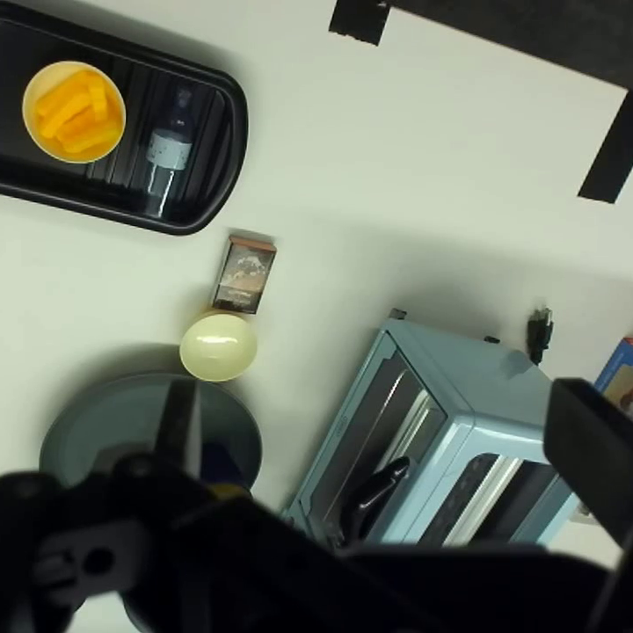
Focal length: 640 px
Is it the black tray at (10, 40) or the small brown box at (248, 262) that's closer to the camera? The black tray
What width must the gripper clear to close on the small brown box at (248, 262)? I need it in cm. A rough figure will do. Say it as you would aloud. Five centimetres
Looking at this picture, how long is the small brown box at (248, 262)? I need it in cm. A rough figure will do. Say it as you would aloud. Eight centimetres
